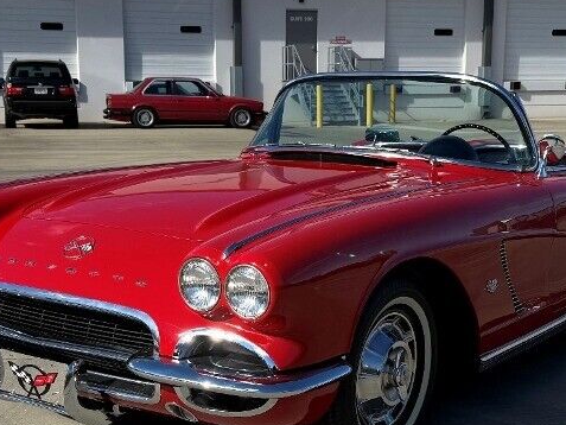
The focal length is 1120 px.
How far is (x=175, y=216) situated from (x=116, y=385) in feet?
2.31

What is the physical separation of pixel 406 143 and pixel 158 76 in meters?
23.5

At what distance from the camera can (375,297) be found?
3.72m

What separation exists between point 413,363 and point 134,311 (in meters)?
1.08

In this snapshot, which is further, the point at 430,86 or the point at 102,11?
the point at 102,11

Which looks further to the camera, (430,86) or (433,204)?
(430,86)

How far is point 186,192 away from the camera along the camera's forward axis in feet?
14.3

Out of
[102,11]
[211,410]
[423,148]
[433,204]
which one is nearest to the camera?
[211,410]

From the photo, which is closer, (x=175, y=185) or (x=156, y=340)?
(x=156, y=340)

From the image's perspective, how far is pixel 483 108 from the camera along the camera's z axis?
5.21 m

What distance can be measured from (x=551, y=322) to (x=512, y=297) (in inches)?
18.5

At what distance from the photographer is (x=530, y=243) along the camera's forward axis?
4.56 meters

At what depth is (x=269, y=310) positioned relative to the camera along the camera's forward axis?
336cm

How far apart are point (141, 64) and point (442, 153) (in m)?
24.2

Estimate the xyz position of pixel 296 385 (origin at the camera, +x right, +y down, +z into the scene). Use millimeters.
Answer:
(40, 527, 3388)

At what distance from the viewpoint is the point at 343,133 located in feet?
17.1

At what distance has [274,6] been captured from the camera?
29.2m

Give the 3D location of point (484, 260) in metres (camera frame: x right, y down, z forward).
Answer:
(0.76, 0.18, 4.21)

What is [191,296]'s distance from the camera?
3497 mm

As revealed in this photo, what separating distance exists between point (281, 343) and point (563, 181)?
2.12 metres

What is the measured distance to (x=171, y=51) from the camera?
1128 inches

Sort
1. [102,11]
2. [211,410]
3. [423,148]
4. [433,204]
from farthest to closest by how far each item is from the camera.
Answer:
[102,11], [423,148], [433,204], [211,410]

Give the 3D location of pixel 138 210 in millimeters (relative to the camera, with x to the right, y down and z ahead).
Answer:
(-530, -5, 4119)
